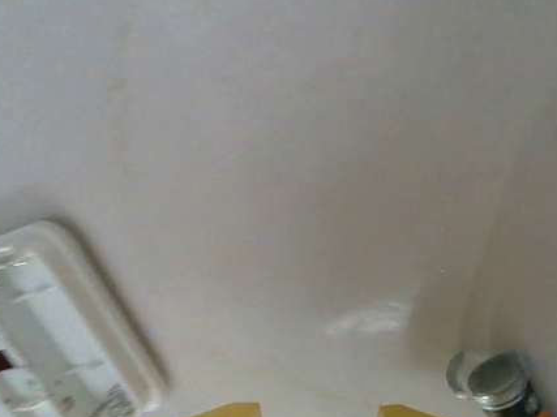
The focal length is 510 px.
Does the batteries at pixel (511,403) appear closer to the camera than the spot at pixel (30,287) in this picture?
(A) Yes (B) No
(A) Yes
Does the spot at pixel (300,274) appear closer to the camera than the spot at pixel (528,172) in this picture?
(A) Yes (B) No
(B) No
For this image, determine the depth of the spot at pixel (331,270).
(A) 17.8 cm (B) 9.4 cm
(B) 9.4 cm
